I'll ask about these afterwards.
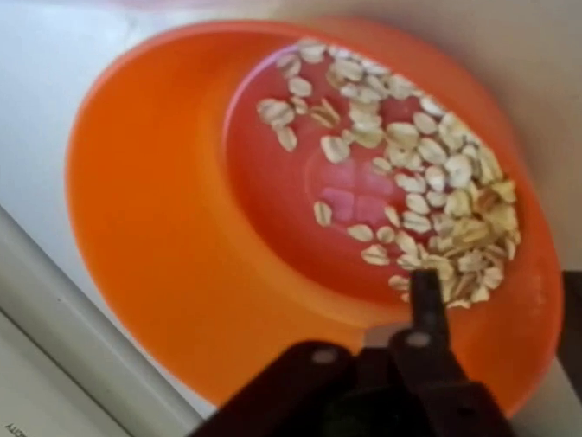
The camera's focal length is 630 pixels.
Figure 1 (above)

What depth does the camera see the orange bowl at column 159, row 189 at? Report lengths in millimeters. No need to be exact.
180
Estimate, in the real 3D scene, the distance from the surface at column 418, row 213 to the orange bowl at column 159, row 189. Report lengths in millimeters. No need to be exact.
71
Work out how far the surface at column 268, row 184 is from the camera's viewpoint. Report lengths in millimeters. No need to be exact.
191
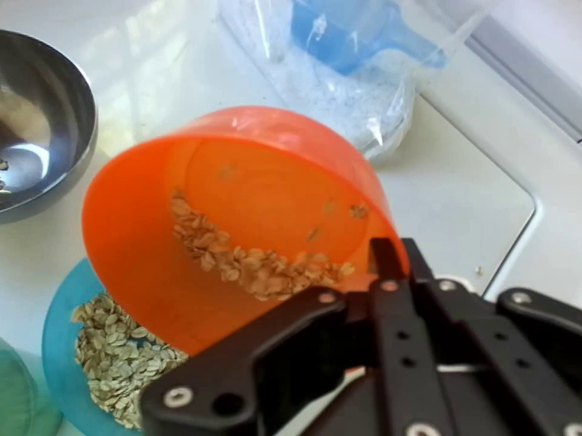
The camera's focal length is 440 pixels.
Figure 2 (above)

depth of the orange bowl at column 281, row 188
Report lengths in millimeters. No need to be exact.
185
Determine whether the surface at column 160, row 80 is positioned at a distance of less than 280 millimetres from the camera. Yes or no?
No.
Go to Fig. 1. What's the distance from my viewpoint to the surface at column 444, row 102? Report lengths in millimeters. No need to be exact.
109
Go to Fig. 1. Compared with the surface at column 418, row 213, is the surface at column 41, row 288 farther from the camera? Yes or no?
Yes.
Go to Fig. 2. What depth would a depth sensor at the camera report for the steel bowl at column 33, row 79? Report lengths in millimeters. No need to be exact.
285
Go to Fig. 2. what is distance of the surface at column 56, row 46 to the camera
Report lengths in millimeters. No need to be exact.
346
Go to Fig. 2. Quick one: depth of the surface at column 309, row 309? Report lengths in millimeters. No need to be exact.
113
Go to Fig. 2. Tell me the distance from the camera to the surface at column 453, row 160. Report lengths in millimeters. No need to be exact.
390
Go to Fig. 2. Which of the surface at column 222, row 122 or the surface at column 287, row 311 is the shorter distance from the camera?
surface at column 287, row 311
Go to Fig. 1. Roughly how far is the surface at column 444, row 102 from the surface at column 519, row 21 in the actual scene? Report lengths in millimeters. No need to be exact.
49
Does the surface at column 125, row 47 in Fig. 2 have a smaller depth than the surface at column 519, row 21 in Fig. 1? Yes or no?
No.
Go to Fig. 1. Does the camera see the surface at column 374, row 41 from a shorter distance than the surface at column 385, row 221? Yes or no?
Yes.
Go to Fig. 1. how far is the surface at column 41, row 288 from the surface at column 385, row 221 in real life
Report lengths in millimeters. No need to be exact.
164
